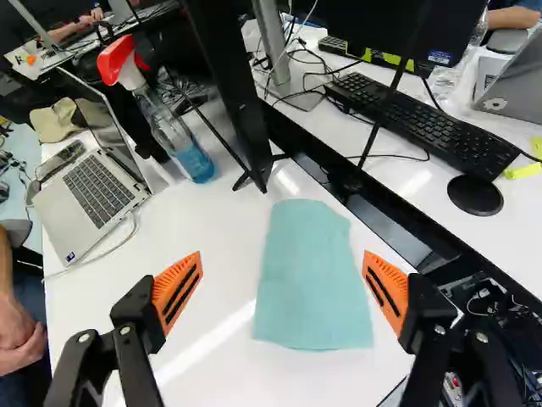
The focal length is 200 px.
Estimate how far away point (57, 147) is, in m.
0.661
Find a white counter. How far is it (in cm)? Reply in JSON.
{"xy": [212, 220], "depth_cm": 43.1}
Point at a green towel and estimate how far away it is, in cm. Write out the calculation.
Location: (310, 281)
Opposite edges: (310, 351), (326, 205)
Size in pixels = sqrt((326 - 310)^2 + (351 - 205)^2) = 147 px
Actual size: about 23.1 cm
Depth = focal length * actual size / size in pixels = 200 * 23.1 / 147 = 31.4 cm
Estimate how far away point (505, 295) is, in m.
0.757
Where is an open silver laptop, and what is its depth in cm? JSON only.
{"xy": [96, 187], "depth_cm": 51.7}
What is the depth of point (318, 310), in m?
0.301
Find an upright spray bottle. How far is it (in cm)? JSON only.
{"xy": [183, 144], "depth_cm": 39.9}
